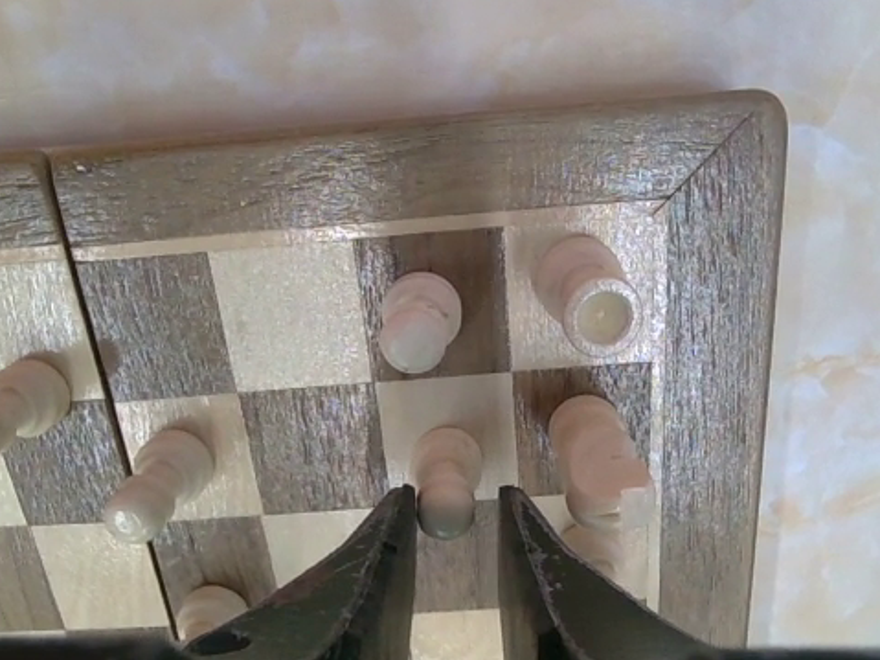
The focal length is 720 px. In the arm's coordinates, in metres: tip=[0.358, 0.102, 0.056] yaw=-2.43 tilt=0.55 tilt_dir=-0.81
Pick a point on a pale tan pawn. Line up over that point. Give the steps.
Pale tan pawn: at (24, 403)
Where the gripper would land: (457, 502)
Error right in the picture ≈ -0.088 m
Error up in the picture ≈ 0.020 m
Picture right, in the arm's axes = (cos(yaw), sin(yaw)) = (cos(-2.43), sin(-2.43)) = (-0.757, -0.653)
Picture up, in the arm's axes = (-sin(yaw), cos(yaw)) = (0.653, -0.757)
Move = error right × picture right + error up × picture up = -0.088 × (-0.757, -0.653) + 0.020 × (0.653, -0.757) = (0.080, 0.042) m
Goal = tip + move = (0.358, 0.102) + (0.080, 0.042) = (0.438, 0.144) m
Length of the move = √(0.080² + 0.042²) = 0.090 m
Lined up before the move (within 0.02 m)? 0.090 ≥ 0.02, so no
